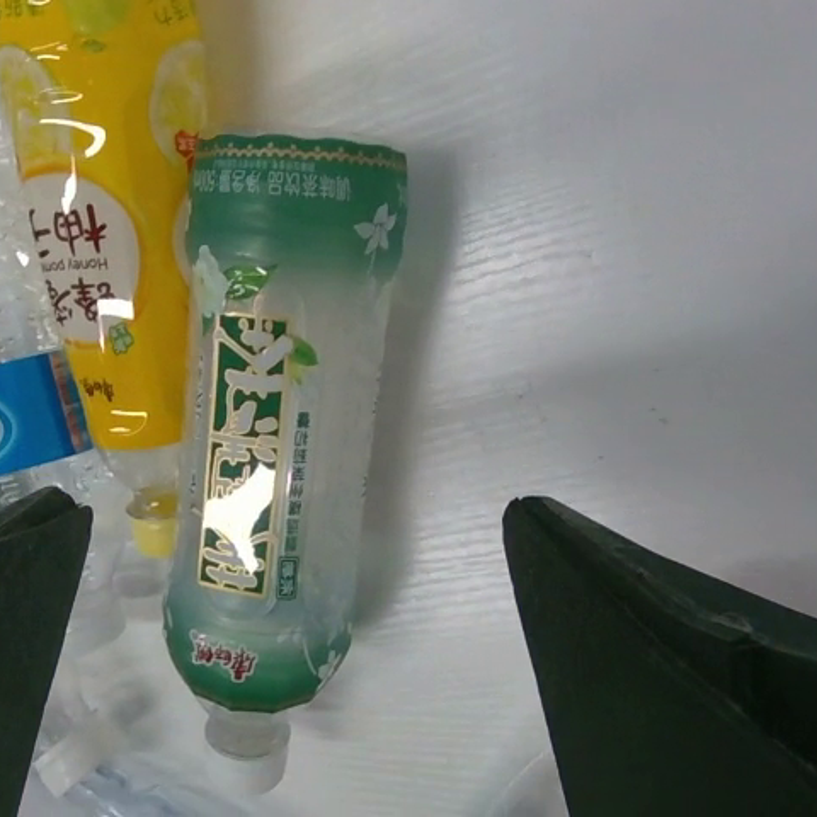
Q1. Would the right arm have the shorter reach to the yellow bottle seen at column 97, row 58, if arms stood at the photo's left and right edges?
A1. no

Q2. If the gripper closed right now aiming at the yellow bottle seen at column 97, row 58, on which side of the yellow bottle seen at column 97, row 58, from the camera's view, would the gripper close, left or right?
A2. right

